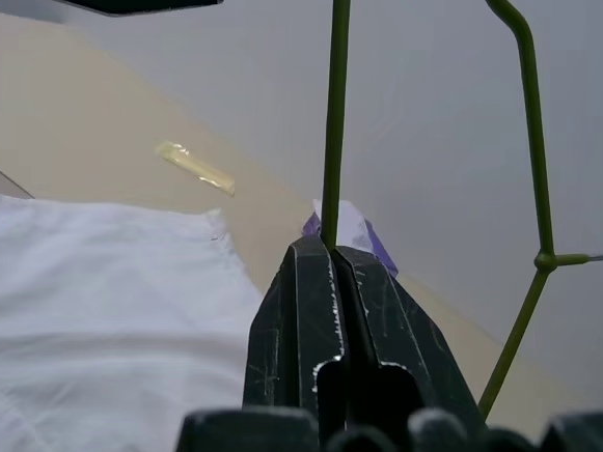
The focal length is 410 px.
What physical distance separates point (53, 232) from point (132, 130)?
0.907 feet

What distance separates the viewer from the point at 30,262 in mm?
284

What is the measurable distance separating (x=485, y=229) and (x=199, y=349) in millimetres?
482

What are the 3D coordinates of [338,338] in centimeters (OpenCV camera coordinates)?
(0.6, 1.7, 6.2)

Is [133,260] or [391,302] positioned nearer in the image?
[391,302]

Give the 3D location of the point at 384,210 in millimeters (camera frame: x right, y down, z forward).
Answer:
(132, -24, 660)

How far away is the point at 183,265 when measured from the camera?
0.383m

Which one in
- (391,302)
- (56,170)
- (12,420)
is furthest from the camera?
(56,170)

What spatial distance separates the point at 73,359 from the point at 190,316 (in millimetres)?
98

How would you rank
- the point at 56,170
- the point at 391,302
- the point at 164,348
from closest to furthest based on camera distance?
the point at 391,302, the point at 164,348, the point at 56,170

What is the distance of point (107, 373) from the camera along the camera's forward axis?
0.829 ft

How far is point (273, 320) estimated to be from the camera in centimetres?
6.8

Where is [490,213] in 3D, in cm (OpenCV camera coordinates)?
(28.1, -2.0, 61.4)

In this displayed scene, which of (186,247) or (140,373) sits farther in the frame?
(186,247)

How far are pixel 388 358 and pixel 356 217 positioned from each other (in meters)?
0.515

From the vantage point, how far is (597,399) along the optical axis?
0.658m

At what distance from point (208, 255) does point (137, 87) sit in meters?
0.429

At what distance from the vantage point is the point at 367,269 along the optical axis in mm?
76

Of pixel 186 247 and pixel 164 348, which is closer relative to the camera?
pixel 164 348

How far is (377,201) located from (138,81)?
0.459 meters

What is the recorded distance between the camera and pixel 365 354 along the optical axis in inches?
2.41

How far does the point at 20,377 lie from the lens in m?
0.222

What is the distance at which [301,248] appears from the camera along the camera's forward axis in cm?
8.3
